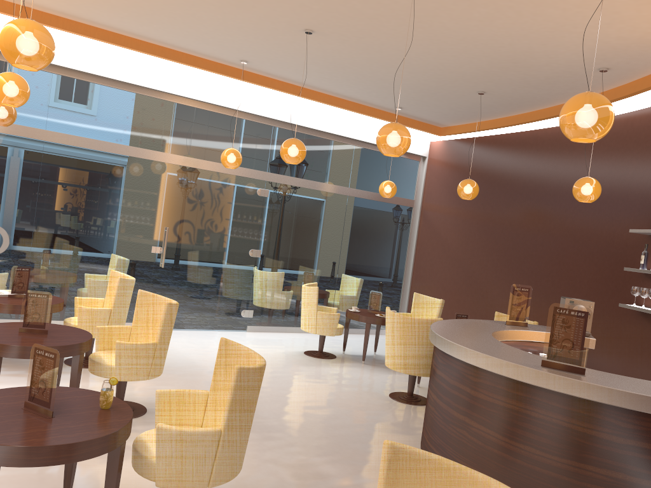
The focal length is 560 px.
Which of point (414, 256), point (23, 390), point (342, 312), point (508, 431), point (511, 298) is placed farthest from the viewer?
point (414, 256)

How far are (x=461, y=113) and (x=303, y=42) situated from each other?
349 cm

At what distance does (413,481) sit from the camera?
2.08 meters

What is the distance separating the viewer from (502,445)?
3648mm

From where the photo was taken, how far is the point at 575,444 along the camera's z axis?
335 cm

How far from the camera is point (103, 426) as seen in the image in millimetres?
2766

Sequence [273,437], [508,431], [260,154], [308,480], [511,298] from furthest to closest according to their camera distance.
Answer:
[260,154]
[511,298]
[273,437]
[308,480]
[508,431]

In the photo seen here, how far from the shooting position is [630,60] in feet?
19.5

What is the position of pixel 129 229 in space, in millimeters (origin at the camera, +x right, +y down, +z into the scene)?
(-2833, -207, 8144)

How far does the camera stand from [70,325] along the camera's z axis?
5.98 meters

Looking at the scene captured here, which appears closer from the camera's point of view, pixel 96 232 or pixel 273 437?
pixel 273 437

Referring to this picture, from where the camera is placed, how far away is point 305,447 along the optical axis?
4623mm

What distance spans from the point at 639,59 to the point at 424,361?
391cm

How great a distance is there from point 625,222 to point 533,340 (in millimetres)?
2613

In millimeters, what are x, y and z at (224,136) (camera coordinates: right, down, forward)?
(-1570, -1669, 8784)

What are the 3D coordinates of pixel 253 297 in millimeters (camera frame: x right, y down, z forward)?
(-1177, 884, 9282)

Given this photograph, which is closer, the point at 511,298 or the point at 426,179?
the point at 511,298

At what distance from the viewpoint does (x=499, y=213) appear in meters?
9.24

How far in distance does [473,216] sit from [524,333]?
15.2 feet

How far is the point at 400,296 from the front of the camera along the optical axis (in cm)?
1094

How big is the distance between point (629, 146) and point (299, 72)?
447 centimetres

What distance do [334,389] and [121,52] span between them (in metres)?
5.37
